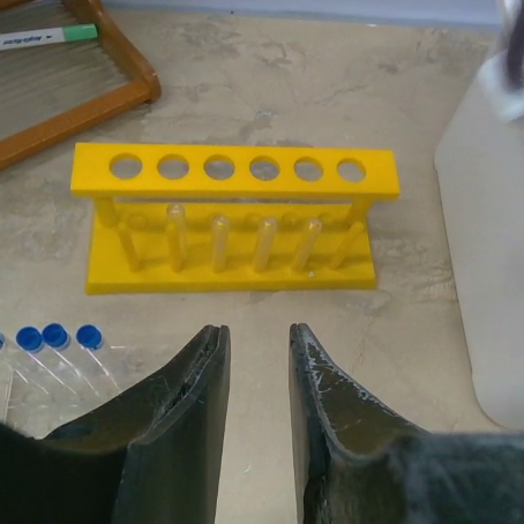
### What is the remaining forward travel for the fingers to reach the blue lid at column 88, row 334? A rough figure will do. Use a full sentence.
The approach-axis offset between the TCP and the blue lid at column 88, row 334 is 8 cm.

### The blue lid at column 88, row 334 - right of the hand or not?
No

